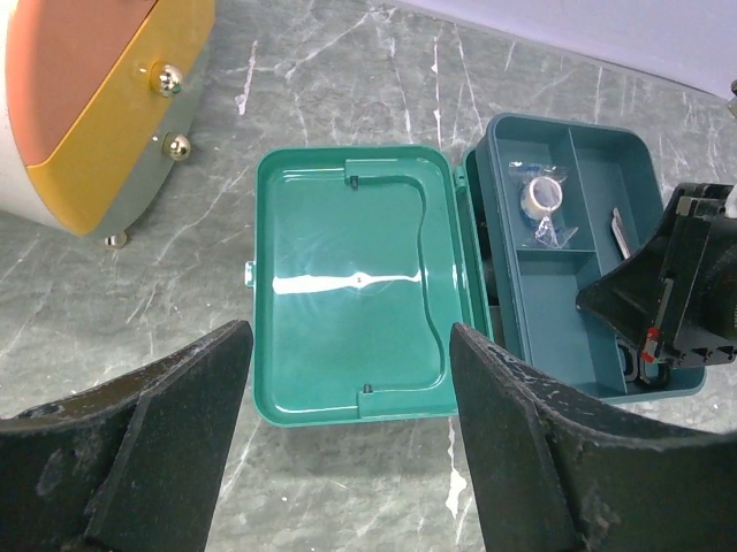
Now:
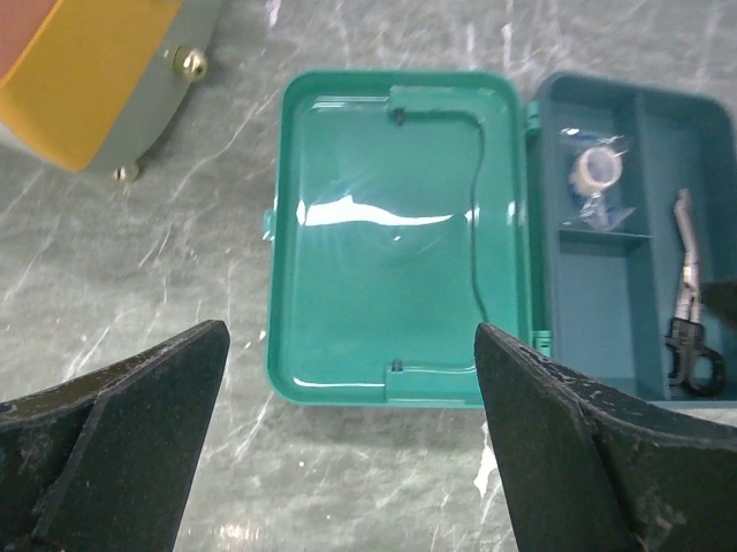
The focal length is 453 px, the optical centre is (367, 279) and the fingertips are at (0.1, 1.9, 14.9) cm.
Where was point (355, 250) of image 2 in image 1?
[323, 294]
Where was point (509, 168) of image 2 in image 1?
[446, 220]
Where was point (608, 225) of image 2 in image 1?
[558, 244]
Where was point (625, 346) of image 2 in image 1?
[585, 353]
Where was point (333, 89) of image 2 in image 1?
[298, 162]
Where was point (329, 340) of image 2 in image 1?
[306, 372]
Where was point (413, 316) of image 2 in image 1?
[378, 346]
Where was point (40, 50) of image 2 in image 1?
[73, 137]
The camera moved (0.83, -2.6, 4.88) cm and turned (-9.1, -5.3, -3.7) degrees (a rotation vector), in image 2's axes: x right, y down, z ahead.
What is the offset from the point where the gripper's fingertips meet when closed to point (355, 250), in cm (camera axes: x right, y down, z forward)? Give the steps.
Same point in image 1: (323, 294)
Lens distortion: small
Without the rotation = (323, 294) rotated by (9.1, 5.3, 3.7) degrees = (366, 220)
Shift in y = 220 − 250 = -30 px
Pixels from centre = 220 − 279 = -59 px
Depth = (focal length × move down − pixels from centre × move ahead) ÷ shift = (453 × (-2.6) − (-59) × 4.88) ÷ (-30) = (-1177.8 − (-287.92)) ÷ (-30) = -889.88 ÷ (-30) = 29.7 cm
Right of the camera = (x − centre x) × depth ÷ focal length = (355 − 367) × 29.7 ÷ 453 = -0.8 cm
Down from the camera = (y − centre y) × depth ÷ focal length = (250 − 279) × 29.7 ÷ 453 = -1.9 cm
Offset = (right, down, depth) − fingertips = (-0.8, -1.9, 29.7) − (0.1, 1.9, 14.9) = (-0.9, -3.8, 14.8) cm
Between the fingers? no
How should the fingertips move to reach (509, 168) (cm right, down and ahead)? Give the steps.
Same point in image 1: (446, 220)
Lens distortion: small, but the point shifts too little to triangulate reliably
Depth ≈ 29.5 cm
Right of the camera = (x − centre x) × depth ÷ focal length = (509 − 367) × 29.5 ÷ 453 = 9.2 cm
Down from the camera = (y − centre y) × depth ÷ focal length = (168 − 279) × 29.5 ÷ 453 = -7.2 cm
Offset = (right, down, depth) − fingertips = (9.2, -7.2, 29.5) − (0.1, 1.9, 14.9) = (9.1, -9.1, 14.6) cm
Between the fingers? no
